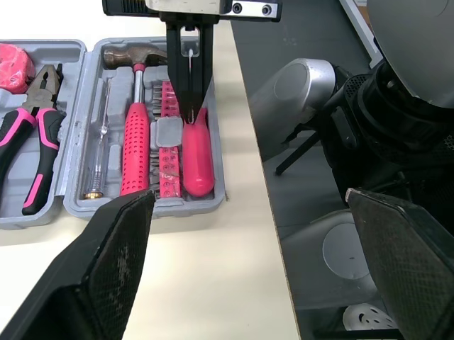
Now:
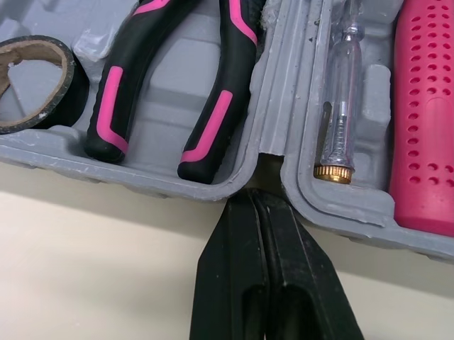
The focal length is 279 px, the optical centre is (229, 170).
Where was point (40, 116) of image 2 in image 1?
out of view
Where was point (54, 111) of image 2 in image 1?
out of view
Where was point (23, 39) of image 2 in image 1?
out of view
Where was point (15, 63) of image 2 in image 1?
out of view
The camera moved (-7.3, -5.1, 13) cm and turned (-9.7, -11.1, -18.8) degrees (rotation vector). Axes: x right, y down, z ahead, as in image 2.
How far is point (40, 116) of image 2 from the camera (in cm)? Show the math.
Match in image 1: out of view, so can't triangulate
Depth ≈ 9.8 cm
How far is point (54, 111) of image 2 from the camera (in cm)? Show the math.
Match in image 1: out of view, so can't triangulate
Depth ≈ 10.0 cm
